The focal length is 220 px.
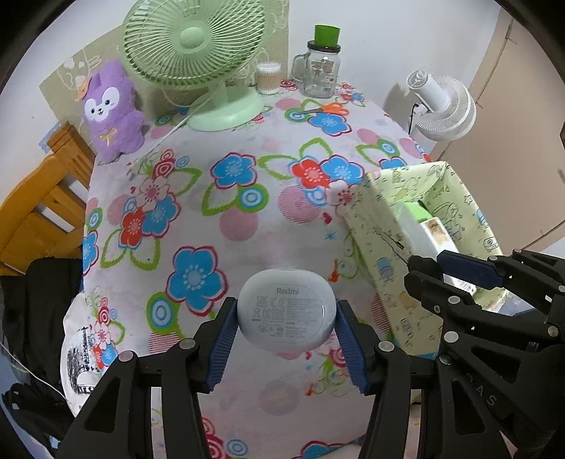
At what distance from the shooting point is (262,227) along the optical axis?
290 mm

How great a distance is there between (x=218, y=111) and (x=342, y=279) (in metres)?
0.39

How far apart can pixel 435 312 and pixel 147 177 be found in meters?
0.44

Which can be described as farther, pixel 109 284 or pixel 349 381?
pixel 109 284

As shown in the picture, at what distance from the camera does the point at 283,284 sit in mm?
107

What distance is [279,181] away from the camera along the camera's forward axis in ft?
1.05

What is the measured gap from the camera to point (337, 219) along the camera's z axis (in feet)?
0.98

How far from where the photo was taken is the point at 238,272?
26.6 cm

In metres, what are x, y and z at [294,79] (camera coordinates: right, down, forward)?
(0.026, -0.454, 0.461)

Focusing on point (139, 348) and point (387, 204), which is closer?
point (387, 204)

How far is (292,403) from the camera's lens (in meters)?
0.21

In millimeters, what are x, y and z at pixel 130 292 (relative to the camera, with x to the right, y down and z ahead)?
(-222, 65, 250)

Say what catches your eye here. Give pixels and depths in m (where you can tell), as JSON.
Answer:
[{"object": "flower-print cloth", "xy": [247, 219], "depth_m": 0.295}, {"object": "glass mug jar", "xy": [319, 70]}, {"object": "purple plush toy", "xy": [111, 109]}, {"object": "wooden chair", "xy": [36, 236]}, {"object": "green desk fan", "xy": [197, 46]}]

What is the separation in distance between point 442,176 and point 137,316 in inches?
18.50

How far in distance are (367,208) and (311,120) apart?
27.1cm

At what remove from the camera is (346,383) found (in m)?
0.22

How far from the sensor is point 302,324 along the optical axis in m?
0.10
